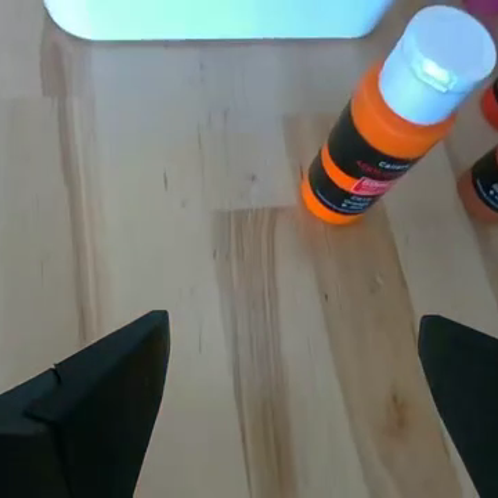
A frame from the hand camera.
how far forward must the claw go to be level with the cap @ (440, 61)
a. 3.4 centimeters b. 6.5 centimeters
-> a. 3.4 centimeters
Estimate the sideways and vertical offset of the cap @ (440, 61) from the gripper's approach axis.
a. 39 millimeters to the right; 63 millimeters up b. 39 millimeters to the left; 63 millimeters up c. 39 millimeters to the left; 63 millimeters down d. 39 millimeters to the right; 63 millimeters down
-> a. 39 millimeters to the right; 63 millimeters up
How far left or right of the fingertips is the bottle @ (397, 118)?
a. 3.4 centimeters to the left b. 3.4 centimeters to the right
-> b. 3.4 centimeters to the right
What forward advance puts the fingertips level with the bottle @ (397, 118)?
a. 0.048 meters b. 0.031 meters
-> a. 0.048 meters
